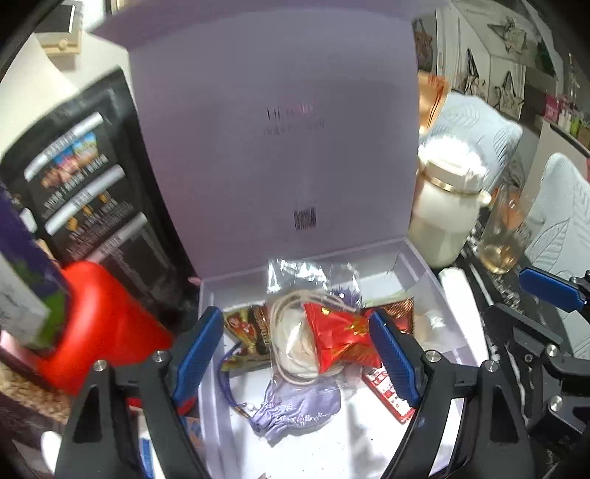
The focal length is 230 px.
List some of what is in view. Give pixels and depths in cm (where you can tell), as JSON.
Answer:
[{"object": "red container", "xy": [100, 324]}, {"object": "black printed bag", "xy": [85, 177]}, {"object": "red pouch", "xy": [336, 339], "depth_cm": 14.8}, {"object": "brown-gold sachet", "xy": [247, 328], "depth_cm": 18.2}, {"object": "lilac gift box", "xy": [236, 282], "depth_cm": 21.6}, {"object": "lilac satin pouch", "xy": [295, 405], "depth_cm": 14.3}]

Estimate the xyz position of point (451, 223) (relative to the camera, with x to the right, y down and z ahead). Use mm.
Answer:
(165, -27, 195)

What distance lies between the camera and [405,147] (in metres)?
0.16

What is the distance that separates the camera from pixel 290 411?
5.55 inches

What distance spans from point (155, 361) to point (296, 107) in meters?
0.16

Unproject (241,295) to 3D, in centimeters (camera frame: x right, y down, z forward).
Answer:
(-5.5, 4.8, 23.0)

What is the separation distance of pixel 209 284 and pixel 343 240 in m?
0.14

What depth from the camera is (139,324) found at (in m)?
0.12

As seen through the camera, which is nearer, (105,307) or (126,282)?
(105,307)

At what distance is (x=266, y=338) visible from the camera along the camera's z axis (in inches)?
6.85

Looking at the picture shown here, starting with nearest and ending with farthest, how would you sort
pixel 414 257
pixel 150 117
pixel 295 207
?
1. pixel 150 117
2. pixel 295 207
3. pixel 414 257

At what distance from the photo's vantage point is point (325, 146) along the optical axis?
0.15 metres

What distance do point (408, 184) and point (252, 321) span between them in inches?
7.33

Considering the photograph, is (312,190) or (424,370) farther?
(312,190)

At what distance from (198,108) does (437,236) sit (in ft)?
0.84

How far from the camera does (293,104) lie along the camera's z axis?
0.434 ft

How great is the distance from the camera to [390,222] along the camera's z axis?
20.8cm

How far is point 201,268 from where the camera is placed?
203mm
